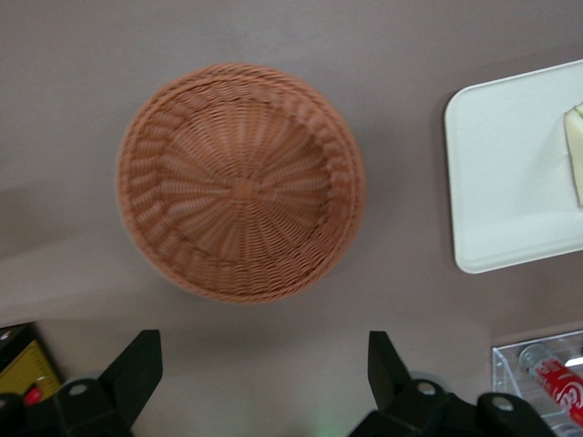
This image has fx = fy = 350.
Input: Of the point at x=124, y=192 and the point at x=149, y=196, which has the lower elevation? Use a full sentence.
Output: The one that's lower is the point at x=149, y=196.
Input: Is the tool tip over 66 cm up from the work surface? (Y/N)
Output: N
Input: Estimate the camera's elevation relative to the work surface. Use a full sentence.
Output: The lens's height over the work surface is 46.3 cm.
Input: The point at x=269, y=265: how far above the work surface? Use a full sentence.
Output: Measured up from the work surface, the point at x=269, y=265 is at 1.7 cm.
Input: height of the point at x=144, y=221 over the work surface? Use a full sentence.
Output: Measured up from the work surface, the point at x=144, y=221 is at 4.3 cm.
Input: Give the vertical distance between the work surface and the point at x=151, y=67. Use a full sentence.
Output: The point at x=151, y=67 is 0.0 cm above the work surface.
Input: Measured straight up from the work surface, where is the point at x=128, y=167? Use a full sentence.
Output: The point at x=128, y=167 is 5.4 cm above the work surface.
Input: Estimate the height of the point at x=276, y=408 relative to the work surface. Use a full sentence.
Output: Relative to the work surface, the height of the point at x=276, y=408 is 0.0 cm.
